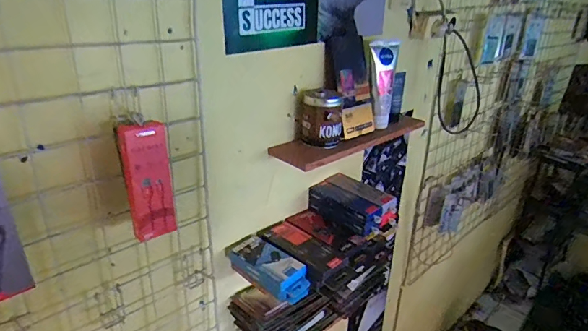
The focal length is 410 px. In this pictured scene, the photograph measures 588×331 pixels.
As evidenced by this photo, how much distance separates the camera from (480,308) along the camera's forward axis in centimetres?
222.0

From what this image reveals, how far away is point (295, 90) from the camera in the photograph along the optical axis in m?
0.780

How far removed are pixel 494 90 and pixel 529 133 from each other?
0.651m

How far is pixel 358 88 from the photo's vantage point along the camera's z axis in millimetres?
840

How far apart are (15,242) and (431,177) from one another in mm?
1142

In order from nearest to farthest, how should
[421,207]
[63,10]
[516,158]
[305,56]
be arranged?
[63,10], [305,56], [421,207], [516,158]

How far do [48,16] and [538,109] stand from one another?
1984mm

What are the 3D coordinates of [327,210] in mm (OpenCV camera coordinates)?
(70, 94, 859)

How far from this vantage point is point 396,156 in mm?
1130

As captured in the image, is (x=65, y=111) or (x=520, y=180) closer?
(x=65, y=111)

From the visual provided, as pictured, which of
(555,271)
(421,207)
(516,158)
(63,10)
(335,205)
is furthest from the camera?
(555,271)

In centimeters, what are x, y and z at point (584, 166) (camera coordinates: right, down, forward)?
(146.1, 0.5, 207.8)

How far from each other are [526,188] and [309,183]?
149.9 centimetres

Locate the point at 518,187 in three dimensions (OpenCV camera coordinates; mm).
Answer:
(1015, 100, 1872)

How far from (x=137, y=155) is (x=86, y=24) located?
163 mm

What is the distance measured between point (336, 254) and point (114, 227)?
1.249 feet

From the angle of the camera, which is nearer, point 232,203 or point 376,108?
point 232,203

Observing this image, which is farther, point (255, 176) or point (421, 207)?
point (421, 207)

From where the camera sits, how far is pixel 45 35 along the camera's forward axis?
46.0cm

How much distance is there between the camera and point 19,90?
0.463 metres

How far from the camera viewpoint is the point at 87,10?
18.90 inches

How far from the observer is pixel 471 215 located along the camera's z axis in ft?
5.843

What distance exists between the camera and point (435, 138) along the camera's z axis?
4.070ft
